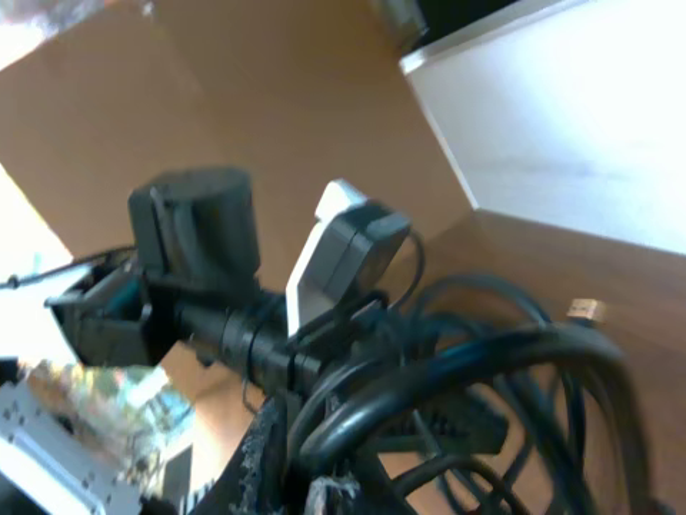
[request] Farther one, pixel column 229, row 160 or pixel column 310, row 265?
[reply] It would be pixel column 229, row 160.
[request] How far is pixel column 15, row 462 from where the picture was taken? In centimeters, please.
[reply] Pixel column 15, row 462 sits about 41.2 cm away.
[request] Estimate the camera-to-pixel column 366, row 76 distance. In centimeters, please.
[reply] 103.3 cm from the camera.
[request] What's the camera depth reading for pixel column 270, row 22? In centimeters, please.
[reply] Somewhere near 95.4 cm.
